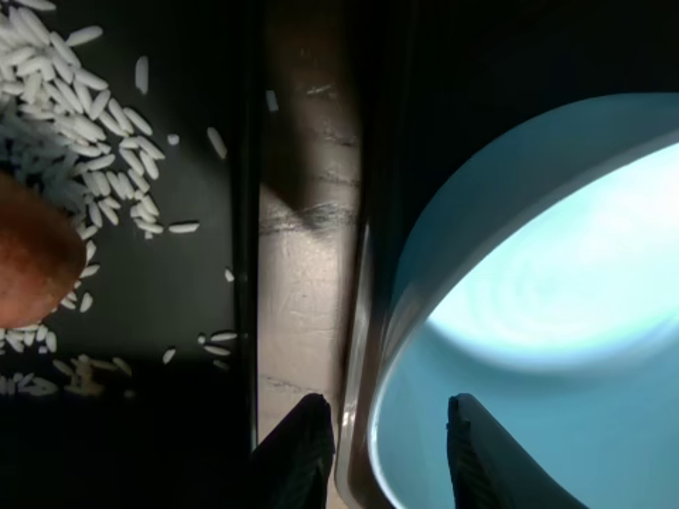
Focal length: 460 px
Query: I want to know how far the spot at pixel (26, 185) is from the camera. In cm, please. Format: JSON
Result: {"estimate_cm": 9.5}
Query: Check whether the distance from the camera to the spot at pixel (31, 313) is below 20 cm. Format: JSON
Result: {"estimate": true}
Query: Depth of the spot at pixel (139, 188) from the viewer, in cm? Format: JSON
Result: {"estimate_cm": 10.5}
Query: How far is the spot at pixel (286, 352) from where the picture was taken, in cm? Format: JSON
Result: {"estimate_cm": 13.8}
Query: What's the distance from my viewpoint to the spot at pixel (550, 392), in cm? Format: JSON
Result: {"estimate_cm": 13.7}
